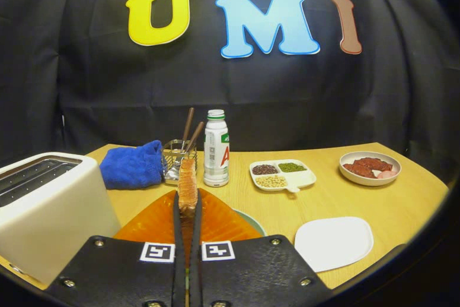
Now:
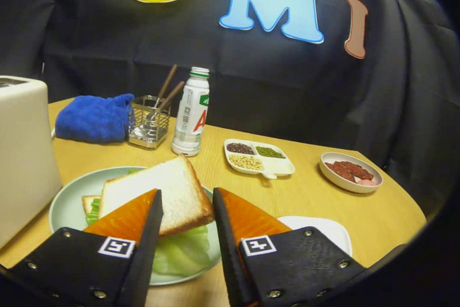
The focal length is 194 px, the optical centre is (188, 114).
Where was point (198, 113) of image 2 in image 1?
[221, 150]
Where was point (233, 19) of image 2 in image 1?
[233, 48]
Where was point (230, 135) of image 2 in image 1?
[253, 158]
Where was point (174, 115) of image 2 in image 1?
[200, 151]
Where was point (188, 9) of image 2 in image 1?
[189, 45]
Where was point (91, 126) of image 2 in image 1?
[130, 176]
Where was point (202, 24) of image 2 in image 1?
[205, 58]
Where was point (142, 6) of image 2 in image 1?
[146, 50]
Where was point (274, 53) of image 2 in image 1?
[277, 72]
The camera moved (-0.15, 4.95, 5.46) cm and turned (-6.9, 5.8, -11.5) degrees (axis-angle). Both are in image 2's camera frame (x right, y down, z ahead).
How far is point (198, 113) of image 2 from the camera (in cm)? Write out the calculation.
Same point in image 1: (221, 150)
Lens distortion: too large to triangulate
Depth by eye ≈ 38.0 cm
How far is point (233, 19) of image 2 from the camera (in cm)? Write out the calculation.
Same point in image 1: (233, 48)
Lens distortion: too large to triangulate
Depth by eye ≈ 56.4 cm
